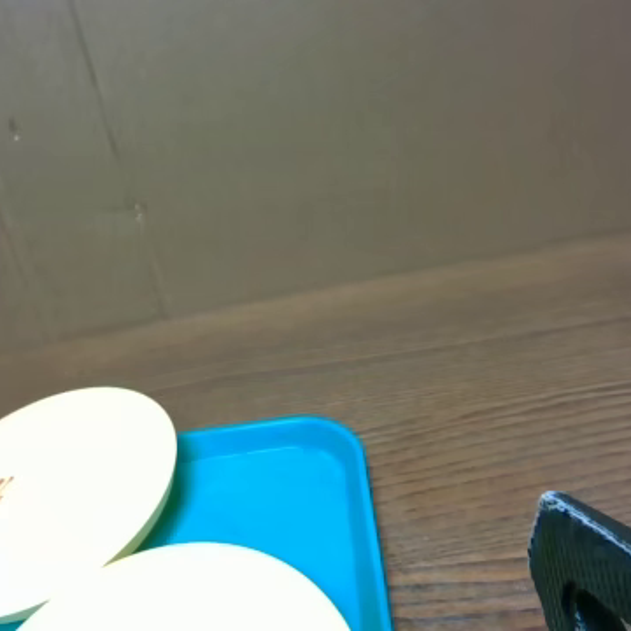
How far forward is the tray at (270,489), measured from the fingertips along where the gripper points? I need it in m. 0.210
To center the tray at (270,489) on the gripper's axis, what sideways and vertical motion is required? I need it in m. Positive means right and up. 0.008, -0.180
